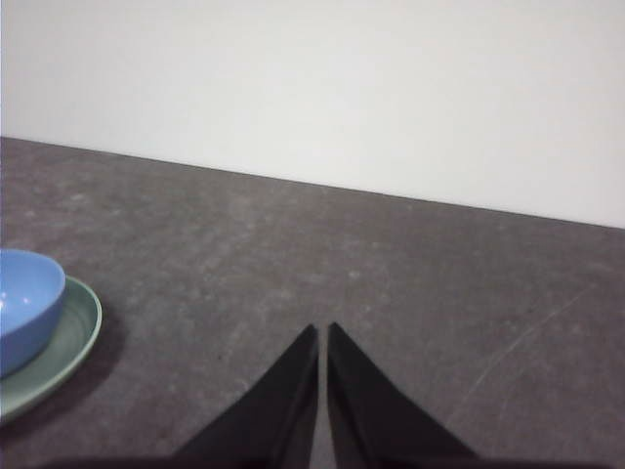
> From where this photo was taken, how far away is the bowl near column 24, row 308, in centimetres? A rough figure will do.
37
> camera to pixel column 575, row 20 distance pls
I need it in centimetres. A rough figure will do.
60
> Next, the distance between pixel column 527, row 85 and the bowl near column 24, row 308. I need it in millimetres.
672
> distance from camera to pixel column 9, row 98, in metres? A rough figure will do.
0.83
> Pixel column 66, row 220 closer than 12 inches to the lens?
no
